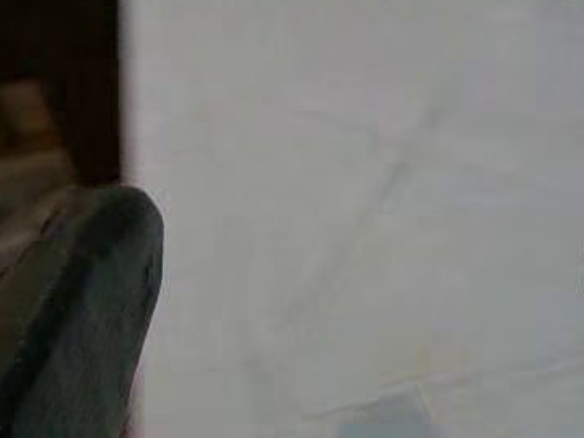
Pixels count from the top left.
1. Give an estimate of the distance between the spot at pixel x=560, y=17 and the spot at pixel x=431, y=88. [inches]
Best guess: 3.6 in.
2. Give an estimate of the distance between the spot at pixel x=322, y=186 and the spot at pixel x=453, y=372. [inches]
Best guess: 3.2 in.
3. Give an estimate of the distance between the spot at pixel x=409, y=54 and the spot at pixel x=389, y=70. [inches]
Best guess: 0.7 in.
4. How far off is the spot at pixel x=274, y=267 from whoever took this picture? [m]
The camera is 0.193 m from the spot at pixel x=274, y=267.
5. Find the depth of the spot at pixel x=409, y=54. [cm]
28.6 cm, roughly.
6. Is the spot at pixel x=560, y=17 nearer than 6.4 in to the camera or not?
Nope.
